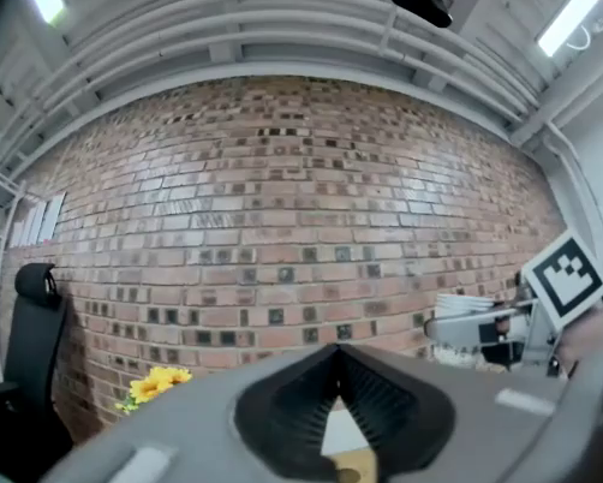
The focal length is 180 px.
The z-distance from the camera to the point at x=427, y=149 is 72.8 cm.
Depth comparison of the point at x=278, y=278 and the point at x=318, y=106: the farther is the point at x=318, y=106.
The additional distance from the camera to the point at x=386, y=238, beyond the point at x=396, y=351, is 12.1 cm.
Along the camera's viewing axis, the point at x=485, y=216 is 61.5 cm out.
